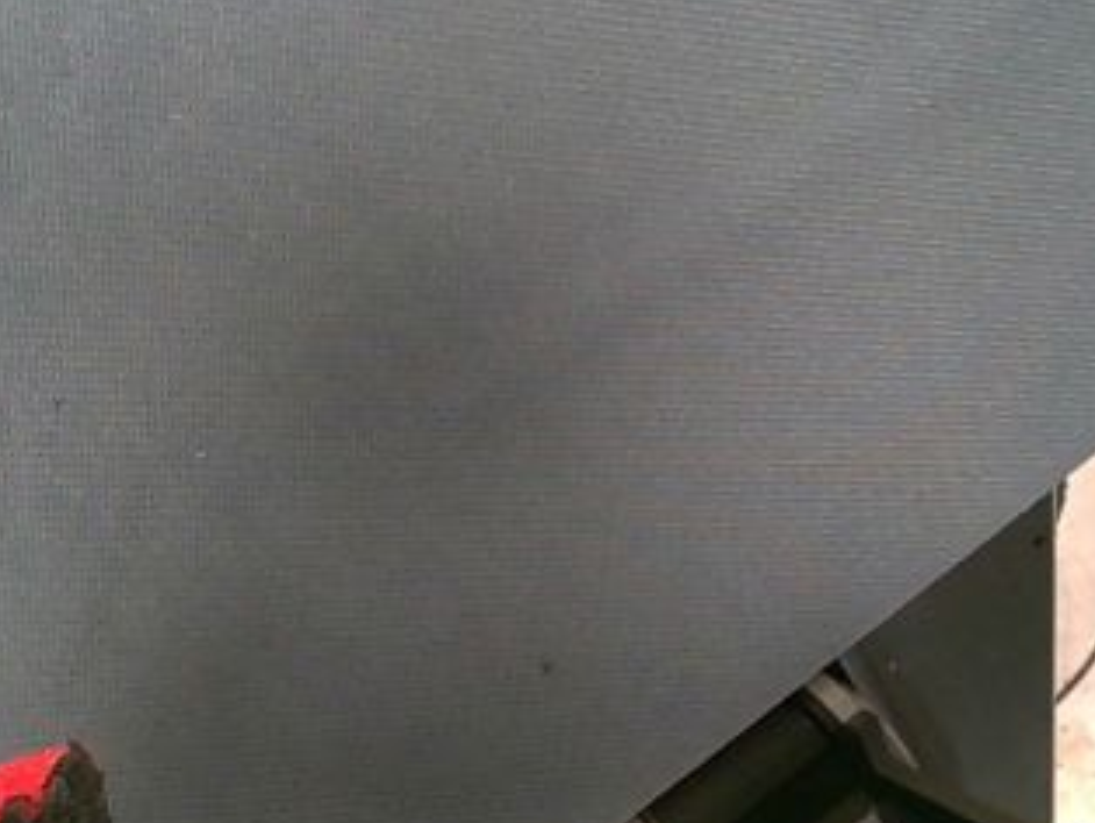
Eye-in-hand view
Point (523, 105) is 0.000m above the table.
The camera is 0.162m above the table.
